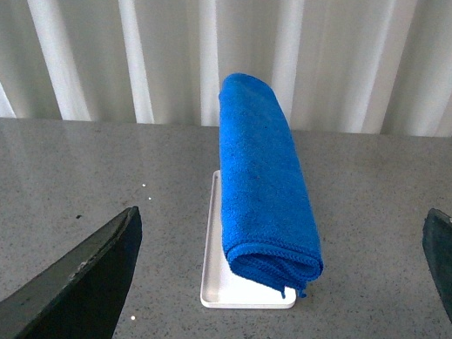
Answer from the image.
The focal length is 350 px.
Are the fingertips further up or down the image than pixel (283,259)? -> Up.
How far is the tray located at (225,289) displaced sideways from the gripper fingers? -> 3.4 centimetres left.
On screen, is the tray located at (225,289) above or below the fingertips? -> Below.
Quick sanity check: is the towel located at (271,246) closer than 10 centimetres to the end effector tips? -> No.
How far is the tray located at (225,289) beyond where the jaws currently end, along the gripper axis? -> 18.7 centimetres.
